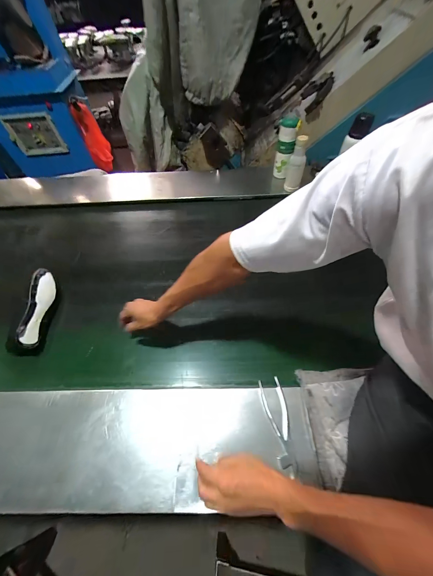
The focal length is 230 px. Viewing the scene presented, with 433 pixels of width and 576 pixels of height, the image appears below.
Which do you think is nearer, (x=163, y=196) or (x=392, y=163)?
(x=392, y=163)

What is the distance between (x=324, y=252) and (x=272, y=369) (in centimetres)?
39.4

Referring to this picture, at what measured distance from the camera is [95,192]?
1244 millimetres

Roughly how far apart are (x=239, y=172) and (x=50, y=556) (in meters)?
1.789

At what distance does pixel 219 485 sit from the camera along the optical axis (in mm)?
367

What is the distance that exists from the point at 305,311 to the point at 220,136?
1.005m

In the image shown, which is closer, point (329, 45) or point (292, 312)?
point (292, 312)

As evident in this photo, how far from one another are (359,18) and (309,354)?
61.45 inches

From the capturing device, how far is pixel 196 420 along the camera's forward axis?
52.6cm

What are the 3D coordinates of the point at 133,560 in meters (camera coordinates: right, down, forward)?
(-0.358, 1.177, 0.985)

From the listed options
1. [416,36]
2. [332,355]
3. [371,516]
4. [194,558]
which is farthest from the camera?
[194,558]

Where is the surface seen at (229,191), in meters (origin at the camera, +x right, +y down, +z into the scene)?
(0.064, -0.458, 1.087)

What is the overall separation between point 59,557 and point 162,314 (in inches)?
47.87

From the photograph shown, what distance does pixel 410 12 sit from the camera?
0.857m

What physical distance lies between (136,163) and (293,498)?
1.736 metres

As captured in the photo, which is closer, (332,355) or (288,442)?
(288,442)

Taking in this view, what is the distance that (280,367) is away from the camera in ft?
1.934

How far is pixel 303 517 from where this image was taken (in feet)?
1.017

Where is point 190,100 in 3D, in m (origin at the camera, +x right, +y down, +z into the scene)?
(-0.117, -0.842, 1.024)

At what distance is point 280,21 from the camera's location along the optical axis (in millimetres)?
1089

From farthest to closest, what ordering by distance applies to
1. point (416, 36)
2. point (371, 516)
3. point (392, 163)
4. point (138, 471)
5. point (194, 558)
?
point (194, 558) → point (416, 36) → point (138, 471) → point (371, 516) → point (392, 163)

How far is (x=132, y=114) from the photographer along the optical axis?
1201mm

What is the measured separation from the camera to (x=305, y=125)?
3.341 ft
